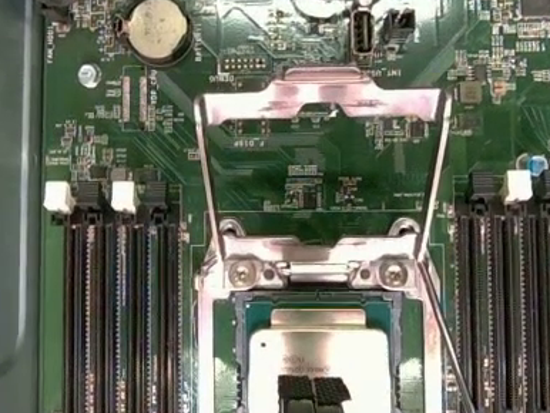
**Question:** What depth would a depth sensor at the camera report for the coin battery at (151, 29) in centimetres?
**Answer:** 17.7 cm

**Question:** Estimate the real-world distance between point (510, 242) and the coin battery at (151, 29). Measure in centimetres.
**Answer:** 13.1 cm

**Question:** Guess how far point (415, 104) is from the lens. Measure in centimetres.
**Answer:** 13.4 cm

